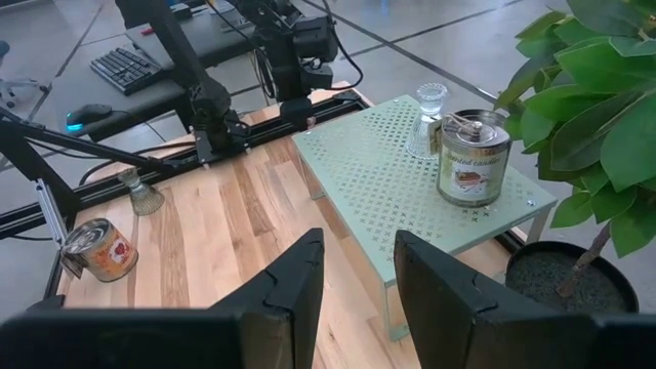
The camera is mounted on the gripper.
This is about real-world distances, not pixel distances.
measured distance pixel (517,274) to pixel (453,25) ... 3561 mm
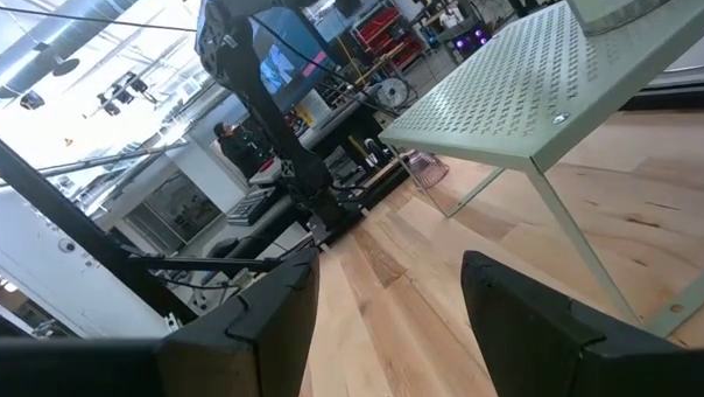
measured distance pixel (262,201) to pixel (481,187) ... 802 mm
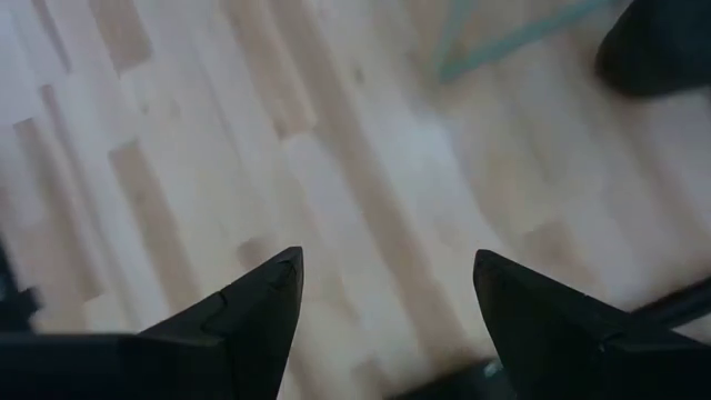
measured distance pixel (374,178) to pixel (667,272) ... 286 mm
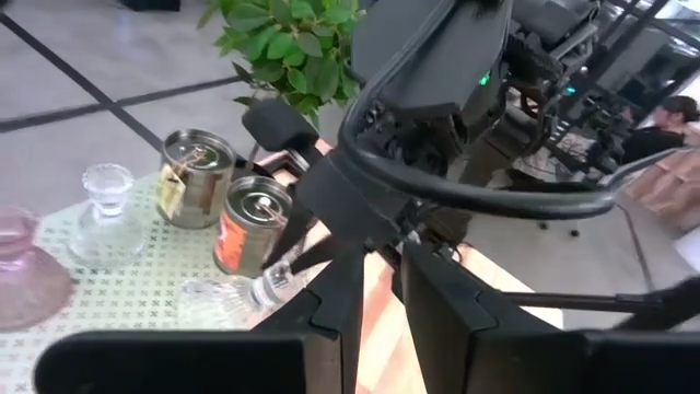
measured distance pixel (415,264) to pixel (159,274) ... 354 mm
